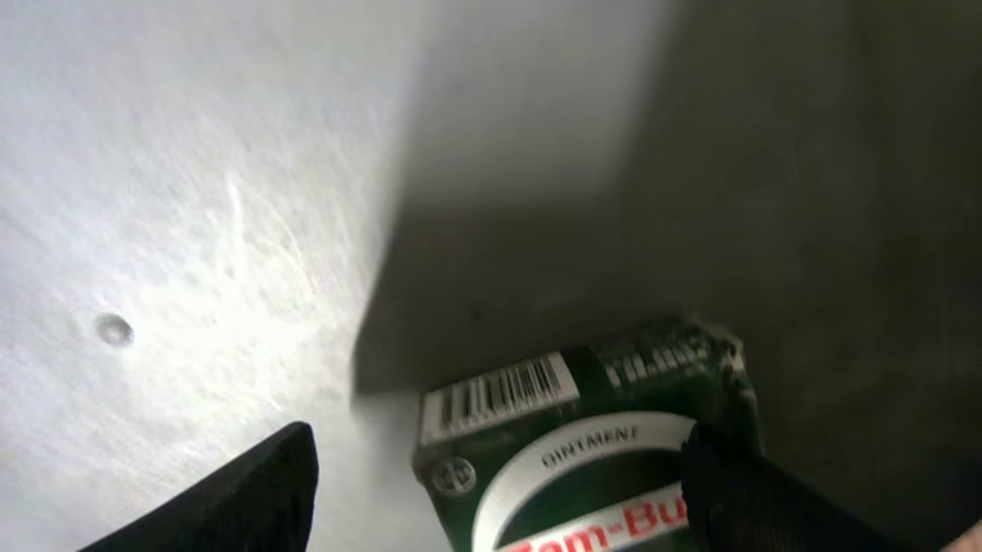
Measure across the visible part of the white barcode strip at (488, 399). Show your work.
Actual size ≈ 3.0 cm
Edge pixels: (422, 421), (568, 374)
Apparent size = sqrt((568 - 422)^2 + (421 - 374)^2) = 153 px
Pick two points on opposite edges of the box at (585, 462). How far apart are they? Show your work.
Actual size ≈ 6.1 cm
Edge pixels: (436, 509), (755, 410)
Apparent size = sqrt((755 - 436)^2 + (509 - 410)^2) = 334 px
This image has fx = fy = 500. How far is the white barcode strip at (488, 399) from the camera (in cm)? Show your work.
Depth = focal length * actual size / apparent size = 500 * 3.0 / 153 = 9.8 cm
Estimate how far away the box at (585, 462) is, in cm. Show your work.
Depth = focal length * actual size / apparent size = 500 * 6.1 / 334 = 9.1 cm
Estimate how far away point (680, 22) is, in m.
0.089
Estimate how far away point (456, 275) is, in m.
0.101
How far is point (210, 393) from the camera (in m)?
0.106
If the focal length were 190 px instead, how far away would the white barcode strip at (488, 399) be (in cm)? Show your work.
Depth = focal length * actual size / apparent size = 190 * 3.0 / 153 = 3.7 cm
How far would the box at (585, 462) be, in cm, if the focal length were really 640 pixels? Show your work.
Depth = focal length * actual size / apparent size = 640 * 6.1 / 334 = 11.7 cm
